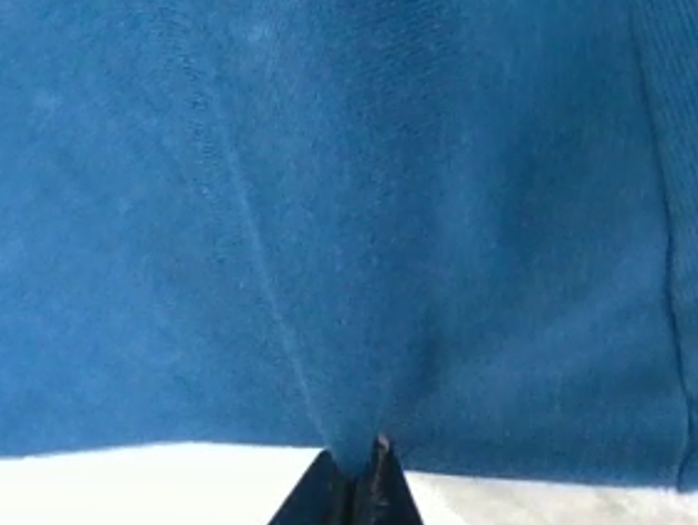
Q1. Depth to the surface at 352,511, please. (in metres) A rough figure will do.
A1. 0.12m

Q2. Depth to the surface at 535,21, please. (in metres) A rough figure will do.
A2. 0.11m

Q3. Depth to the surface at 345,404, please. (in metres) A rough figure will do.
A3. 0.14m

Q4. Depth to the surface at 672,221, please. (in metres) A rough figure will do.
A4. 0.12m

